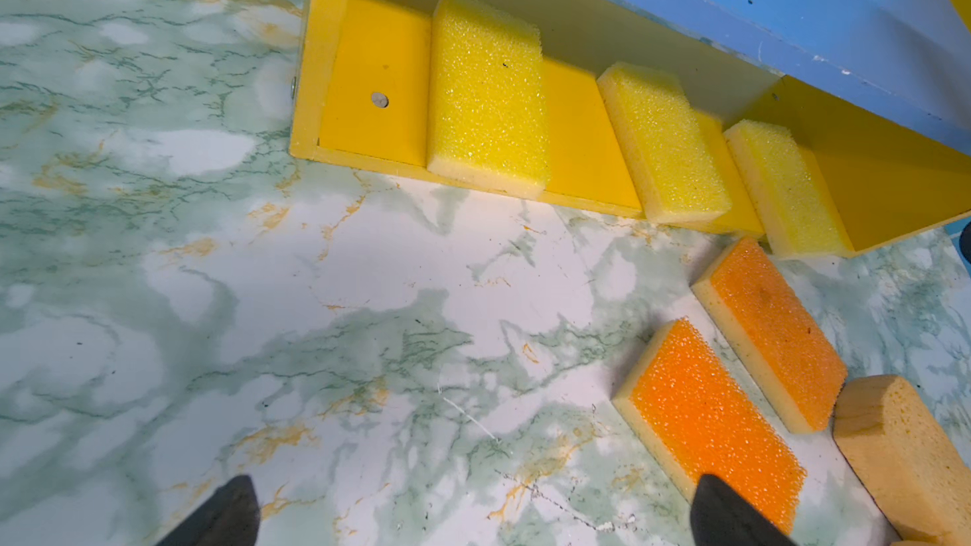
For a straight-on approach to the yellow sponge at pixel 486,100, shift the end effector 1 centimetre to the right and 4 centimetres up.
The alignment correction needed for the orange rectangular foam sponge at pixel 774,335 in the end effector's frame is 22 centimetres to the right and 10 centimetres down.
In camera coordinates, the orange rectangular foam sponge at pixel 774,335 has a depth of 31 centimetres.
